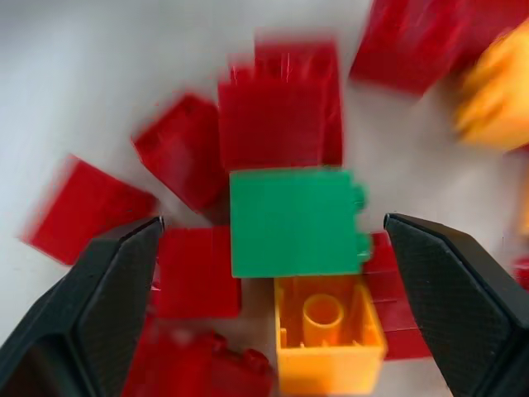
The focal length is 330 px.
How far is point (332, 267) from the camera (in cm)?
9.5
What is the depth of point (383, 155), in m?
0.127
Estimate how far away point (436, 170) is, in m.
0.125
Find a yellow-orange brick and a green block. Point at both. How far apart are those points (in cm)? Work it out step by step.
Yellow-orange brick: pixel (493, 115), depth ≈ 10.5 cm
Green block: pixel (293, 215), depth ≈ 9.8 cm
Gap in the image plane ≈ 7.4 cm
Depth gap = 10.5 - 9.8 = 0.7 cm
Straight-line distance = sqrt(gap in the image plane^2 + depth gap^2) = sqrt(7.4^2 + 0.7^2) = 7.4 cm
